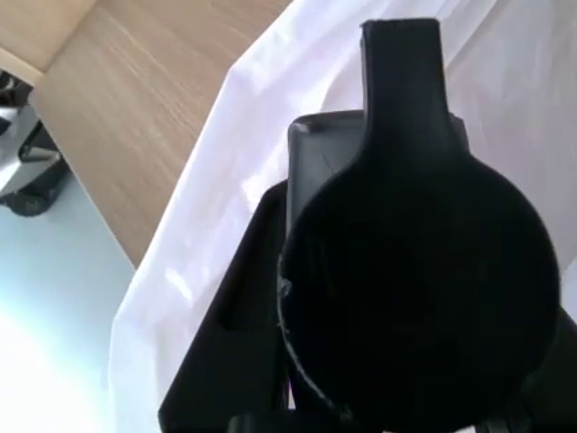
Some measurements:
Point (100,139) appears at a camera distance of 41.8 centimetres.
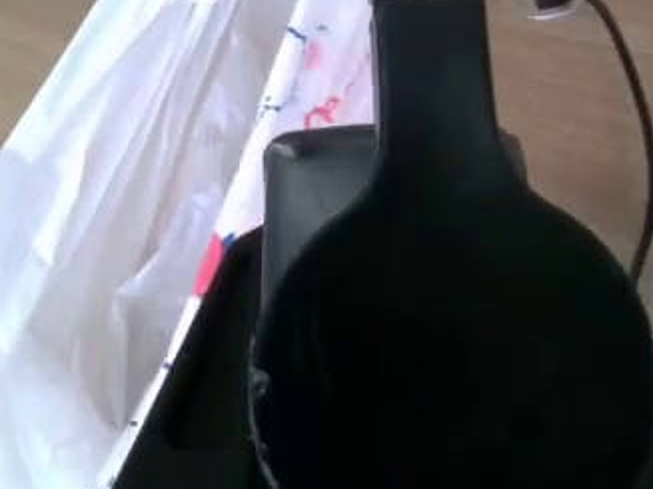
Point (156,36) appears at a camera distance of 37.9 centimetres.
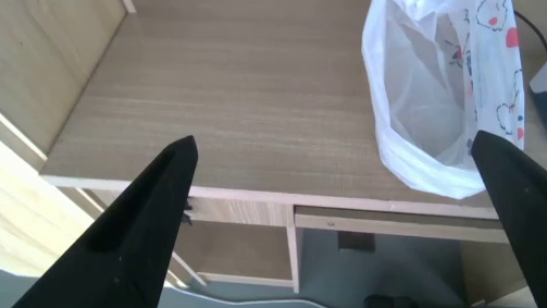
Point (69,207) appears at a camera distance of 57.2 centimetres.
